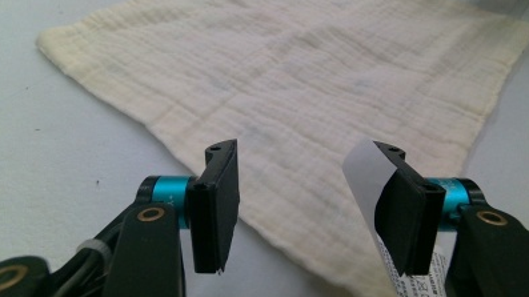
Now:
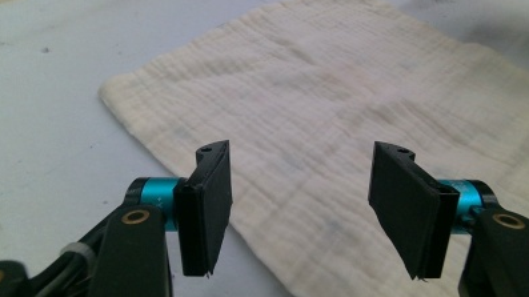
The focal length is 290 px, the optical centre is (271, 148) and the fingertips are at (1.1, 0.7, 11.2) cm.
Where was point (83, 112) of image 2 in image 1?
[18, 58]
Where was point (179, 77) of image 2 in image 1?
[116, 27]
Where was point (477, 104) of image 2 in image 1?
[404, 29]
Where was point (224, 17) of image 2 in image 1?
out of view
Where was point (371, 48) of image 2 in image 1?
out of view
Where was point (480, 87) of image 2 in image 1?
[409, 16]
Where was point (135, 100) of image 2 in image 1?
[71, 46]
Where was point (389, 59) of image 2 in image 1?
out of view
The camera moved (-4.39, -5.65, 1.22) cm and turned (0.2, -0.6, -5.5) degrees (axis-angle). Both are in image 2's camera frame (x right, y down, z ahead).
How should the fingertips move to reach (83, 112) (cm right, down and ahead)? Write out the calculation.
Match in image 1: (18, 58)
Lens distortion: small
With the camera's turn undone = (18, 58) rotated by (-0.2, 0.6, 5.5) degrees = (33, 36)
Parallax in y = 36 - 112 = -76 px
Pixels from centre = 36 - 148 = -112 px
Depth = (focal length * move down - pixels from centre * move ahead) / parallax = (290 * (-5.65) - (-112) * 1.22) / (-76) = (-1638.5 - (-136.64)) / (-76) = -1501.86 / (-76) = 19.8 cm
Right of the camera ≈ -13.1 cm
Down from the camera ≈ -2.5 cm
From the fingertips = (right, down, depth) - fingertips = (-13.1, -2.5, 19.8) - (1.1, 0.7, 11.2) = (-14.2, -3.2, 8.6) cm
If I closed now, would that point be between the fingertips? no
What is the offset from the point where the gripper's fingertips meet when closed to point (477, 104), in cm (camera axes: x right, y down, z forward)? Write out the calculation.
Match in image 1: (404, 29)
Lens distortion: small
With the camera's turn undone = (404, 29) rotated by (-0.2, 0.6, 5.5) degrees = (418, 43)
Parallax in y = 43 - 104 = -61 px
Pixels from centre = 43 - 148 = -105 px
Depth = (focal length * move down - pixels from centre * move ahead) / parallax = (290 * (-5.65) - (-105) * 1.22) / (-61) = (-1638.5 - (-128.1)) / (-61) = -1510.4 / (-61) = 24.8 cm
Right of the camera ≈ 17.8 cm
Down from the camera ≈ -3.8 cm
From the fingertips = (right, down, depth) - fingertips = (17.8, -3.8, 24.8) - (1.1, 0.7, 11.2) = (16.7, -4.5, 13.6) cm
If I closed now, would that point be between the fingertips? no
